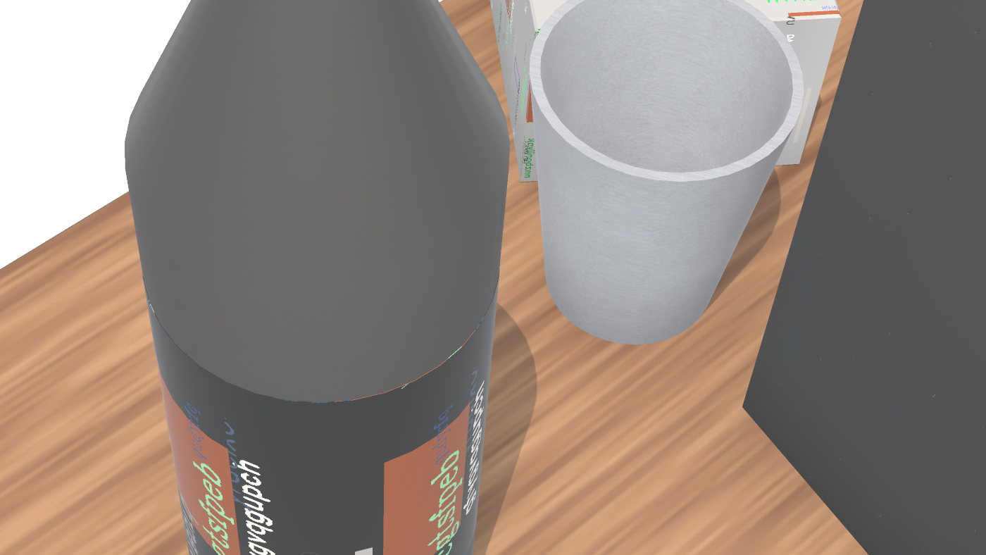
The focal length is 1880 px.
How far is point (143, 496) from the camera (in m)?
0.534
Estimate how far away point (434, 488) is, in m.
0.428
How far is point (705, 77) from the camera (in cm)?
55.4
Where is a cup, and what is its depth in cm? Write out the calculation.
Location: (660, 117)
Endpoints: (537, 172), (771, 172)
Size in pixels = 771 - 537 = 234 px
True size ≈ 6.5 cm
Distance from the camera = focal length * true size / size in pixels = 1880 * 6.5 / 234 = 52.2 cm
